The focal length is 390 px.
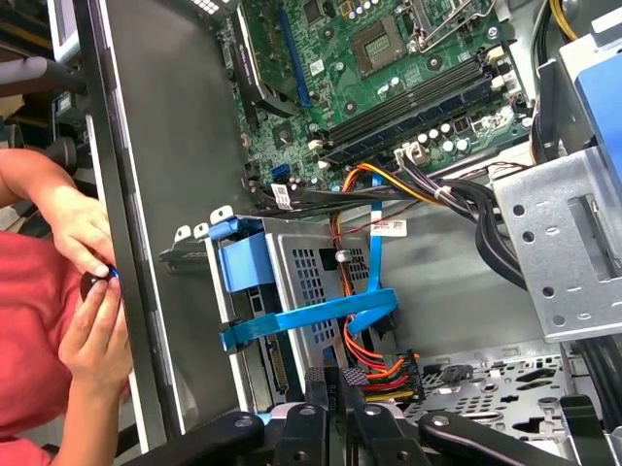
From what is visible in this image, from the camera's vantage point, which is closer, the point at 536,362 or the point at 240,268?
the point at 240,268

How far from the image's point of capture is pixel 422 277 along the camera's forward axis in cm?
32.2

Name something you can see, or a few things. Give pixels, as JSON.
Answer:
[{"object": "flat blue cable", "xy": [311, 316]}]

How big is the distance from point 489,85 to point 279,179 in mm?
190

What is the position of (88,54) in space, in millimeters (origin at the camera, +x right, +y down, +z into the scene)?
(-155, -129, 267)

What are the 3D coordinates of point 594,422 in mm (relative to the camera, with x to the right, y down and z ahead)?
(89, 58, 119)

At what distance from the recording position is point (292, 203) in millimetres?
286

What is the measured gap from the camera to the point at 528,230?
0.137 metres

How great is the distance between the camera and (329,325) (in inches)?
9.64

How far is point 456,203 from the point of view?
233mm

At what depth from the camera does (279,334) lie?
0.691 ft

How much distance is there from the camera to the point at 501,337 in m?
0.290

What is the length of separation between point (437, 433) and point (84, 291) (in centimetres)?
49.6

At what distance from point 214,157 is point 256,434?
287mm

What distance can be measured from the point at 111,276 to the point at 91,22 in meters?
0.306

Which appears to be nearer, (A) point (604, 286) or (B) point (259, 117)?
(A) point (604, 286)

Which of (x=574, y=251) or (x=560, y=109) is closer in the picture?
(x=574, y=251)

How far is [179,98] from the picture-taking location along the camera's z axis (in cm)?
33.6
